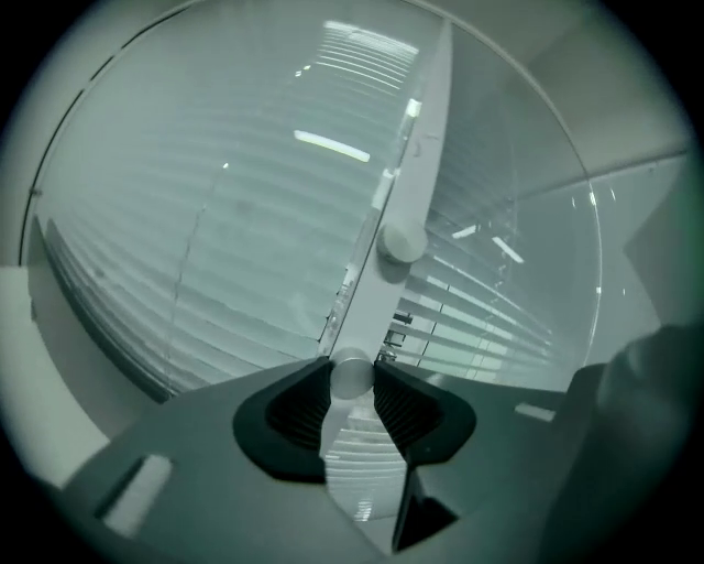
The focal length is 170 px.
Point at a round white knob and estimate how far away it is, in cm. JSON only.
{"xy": [402, 241], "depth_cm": 9.6}
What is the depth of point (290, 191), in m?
0.114
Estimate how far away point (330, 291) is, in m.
0.124
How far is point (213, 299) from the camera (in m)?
0.107
